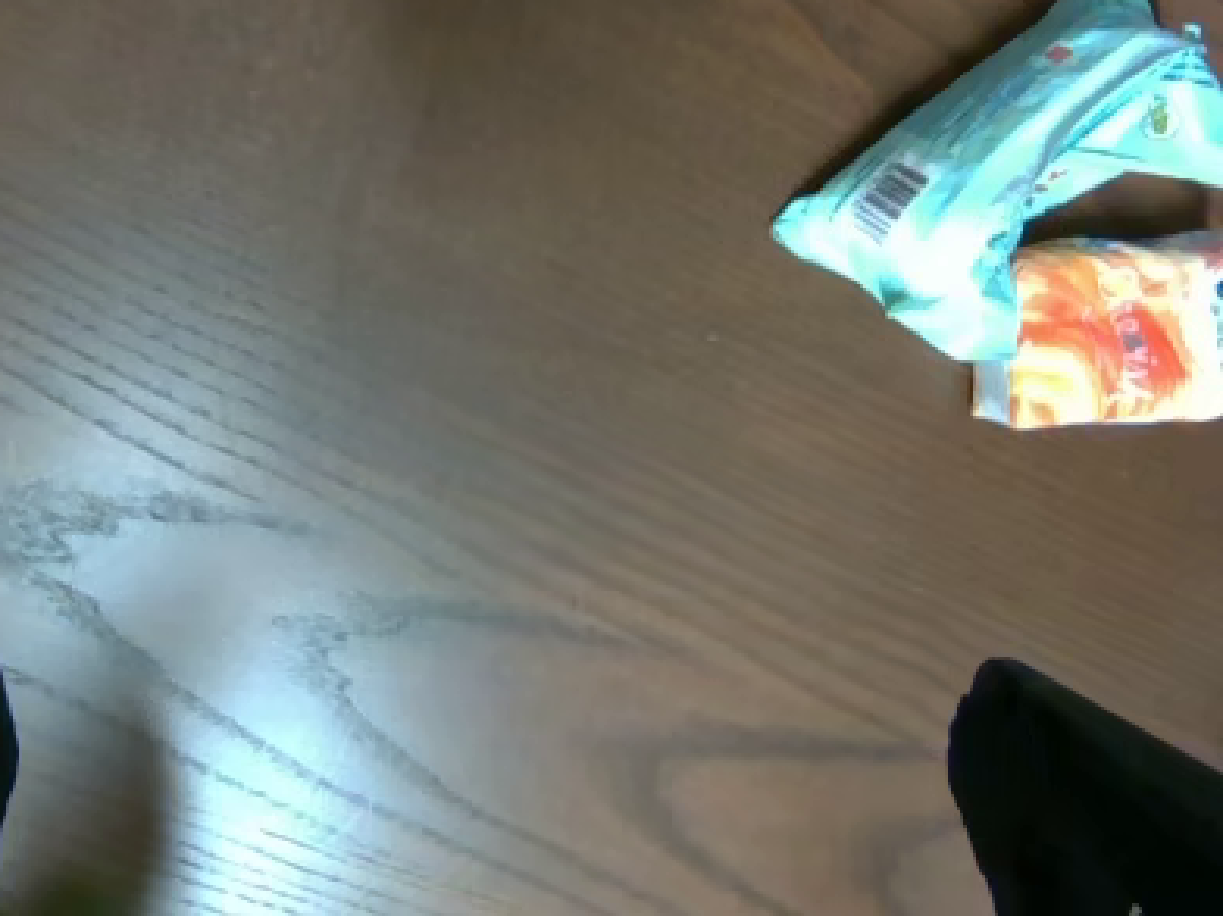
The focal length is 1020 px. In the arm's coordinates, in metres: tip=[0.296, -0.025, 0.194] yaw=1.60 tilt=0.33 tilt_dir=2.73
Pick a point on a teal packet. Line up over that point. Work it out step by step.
Teal packet: at (1093, 104)
Spot straight below the gripper: (374, 363)
Offset right in the picture ≈ 0.184 m
Offset up in the picture ≈ 0.073 m
Picture right, in the arm's axes = (cos(yaw), sin(yaw)) = (cos(1.60), sin(1.60)) = (-0.029, 1.000)
Picture up, in the arm's axes = (-sin(yaw), cos(yaw)) = (-1.000, -0.029)
Move = offset right · picture right + offset up · picture up = 0.184 · (-0.029, 1.000) + 0.073 · (-1.000, -0.029) = (-0.078, 0.182) m
Goal = tip + move = (0.296, -0.025) + (-0.078, 0.182) = (0.218, 0.157) m
Length of the move = √((-0.078)² + 0.182²) = 0.198 m
Lined up before moving (within 0.02 m)? 0.198 ≥ 0.02, so no
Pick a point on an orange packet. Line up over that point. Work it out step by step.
Orange packet: at (1136, 307)
Spot straight below the gripper: (374, 363)
Offset right in the picture ≈ 0.218 m
Offset up in the picture ≈ 0.018 m
Picture right, in the arm's axes = (cos(yaw), sin(yaw)) = (cos(1.60), sin(1.60)) = (-0.029, 1.000)
Picture up, in the arm's axes = (-sin(yaw), cos(yaw)) = (-1.000, -0.029)
Move = offset right · picture right + offset up · picture up = 0.218 · (-0.029, 1.000) + 0.018 · (-1.000, -0.029) = (-0.024, 0.217) m
Goal = tip + move = (0.296, -0.025) + (-0.024, 0.217) = (0.272, 0.192) m
Length of the move = √((-0.024)² + 0.217²) = 0.218 m
Lined up before moving (within 0.02 m)? 0.218 ≥ 0.02, so no
